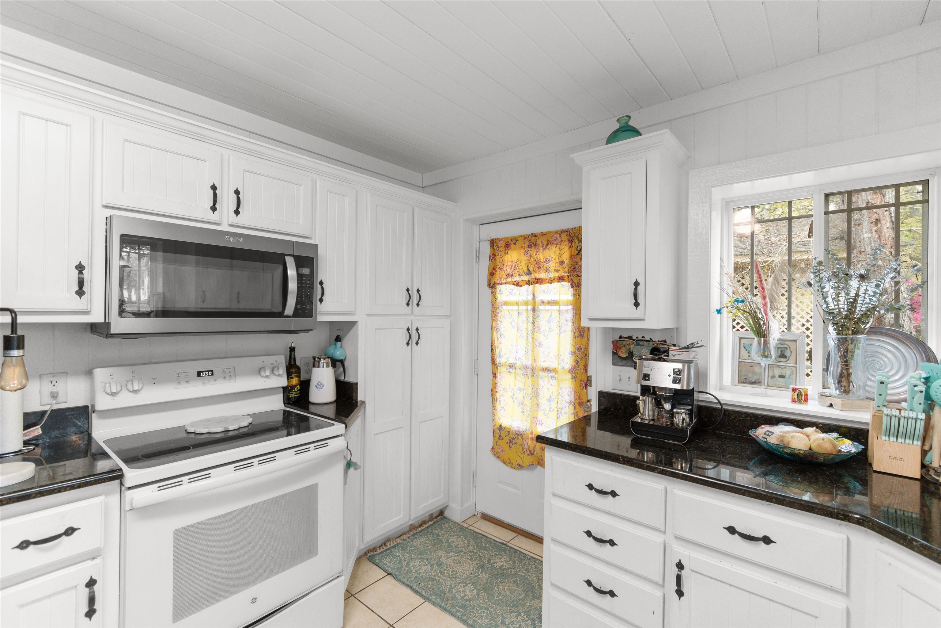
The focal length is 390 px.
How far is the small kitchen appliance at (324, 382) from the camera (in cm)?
230.8
